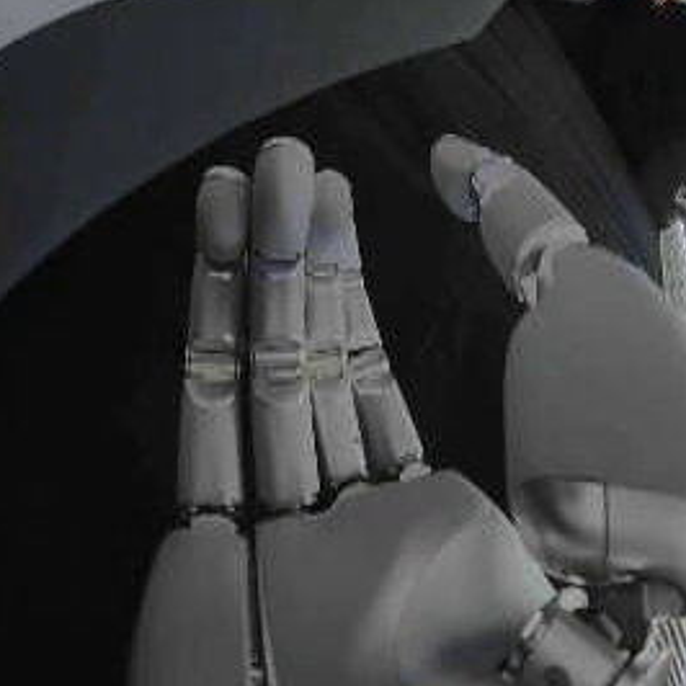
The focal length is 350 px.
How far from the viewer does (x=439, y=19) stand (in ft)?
1.46

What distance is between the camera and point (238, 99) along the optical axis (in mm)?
291

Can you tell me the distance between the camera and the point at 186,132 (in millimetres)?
273

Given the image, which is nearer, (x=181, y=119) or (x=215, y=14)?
(x=215, y=14)

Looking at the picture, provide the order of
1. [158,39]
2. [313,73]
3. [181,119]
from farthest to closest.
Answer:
1. [313,73]
2. [181,119]
3. [158,39]

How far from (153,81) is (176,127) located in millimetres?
61

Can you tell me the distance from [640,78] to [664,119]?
1.173 ft

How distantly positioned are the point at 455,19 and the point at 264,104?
1.321ft

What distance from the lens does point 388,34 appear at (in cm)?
38.3

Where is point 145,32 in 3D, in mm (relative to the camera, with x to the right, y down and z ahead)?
(-127, -136, 158)

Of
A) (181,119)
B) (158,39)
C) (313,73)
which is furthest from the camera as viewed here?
(313,73)

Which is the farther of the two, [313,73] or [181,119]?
[313,73]

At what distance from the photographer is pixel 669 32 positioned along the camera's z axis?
4.208 feet

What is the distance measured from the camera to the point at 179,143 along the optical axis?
276 mm

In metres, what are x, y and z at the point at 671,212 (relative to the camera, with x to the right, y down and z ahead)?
(2.860, -0.843, 2.010)

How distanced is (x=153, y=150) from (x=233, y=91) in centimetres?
8.2

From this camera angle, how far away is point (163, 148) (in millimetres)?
265

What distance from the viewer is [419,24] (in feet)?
1.35

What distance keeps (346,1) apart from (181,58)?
0.560 feet

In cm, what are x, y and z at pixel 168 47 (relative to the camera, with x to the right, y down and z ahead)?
(-12.3, -14.4, 18.1)

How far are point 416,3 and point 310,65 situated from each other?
0.17 metres

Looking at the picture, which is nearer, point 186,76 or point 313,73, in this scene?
point 186,76

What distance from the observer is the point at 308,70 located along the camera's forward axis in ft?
1.11
